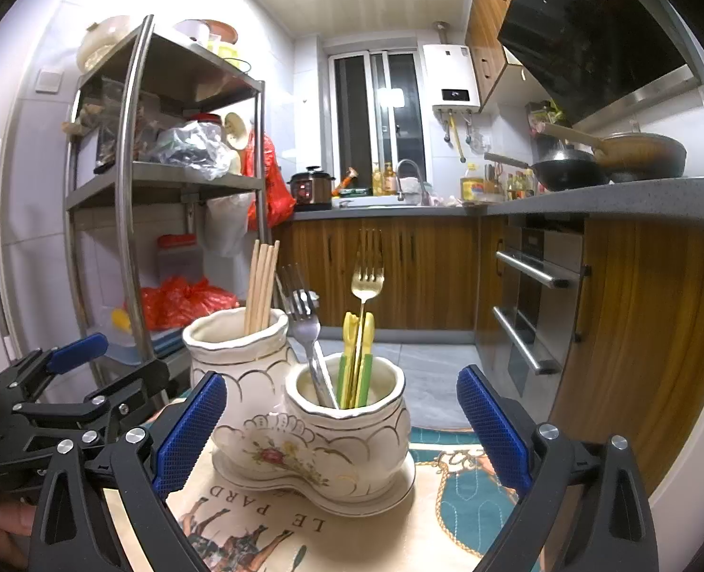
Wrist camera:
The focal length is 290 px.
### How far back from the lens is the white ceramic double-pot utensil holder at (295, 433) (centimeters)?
~17.1 cm.

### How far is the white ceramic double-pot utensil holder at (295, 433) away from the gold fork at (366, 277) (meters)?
~0.142 m.

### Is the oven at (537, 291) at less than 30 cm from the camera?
No.

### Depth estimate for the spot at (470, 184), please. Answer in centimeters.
~176.4 cm.

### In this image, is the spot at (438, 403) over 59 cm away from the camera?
Yes.

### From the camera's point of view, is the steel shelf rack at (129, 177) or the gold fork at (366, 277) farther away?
The steel shelf rack.

